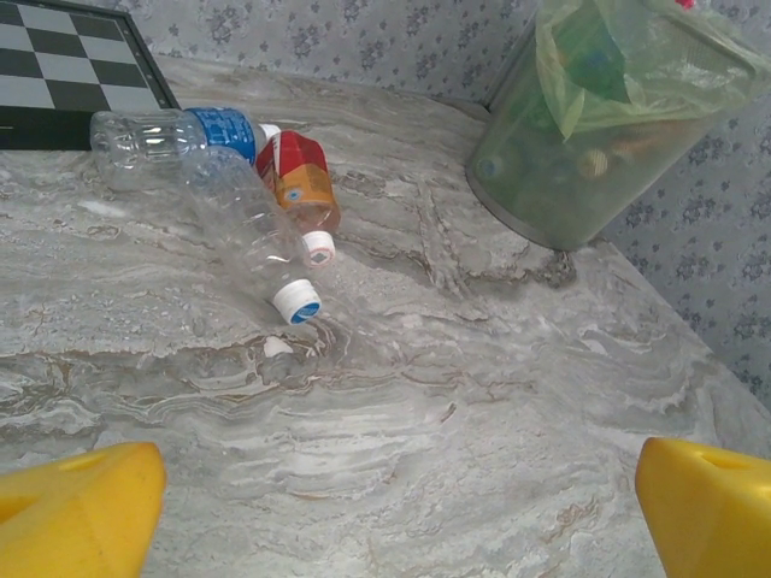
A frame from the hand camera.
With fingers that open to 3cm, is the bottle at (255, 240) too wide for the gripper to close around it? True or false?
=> true
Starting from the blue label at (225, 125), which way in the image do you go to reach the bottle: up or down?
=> down
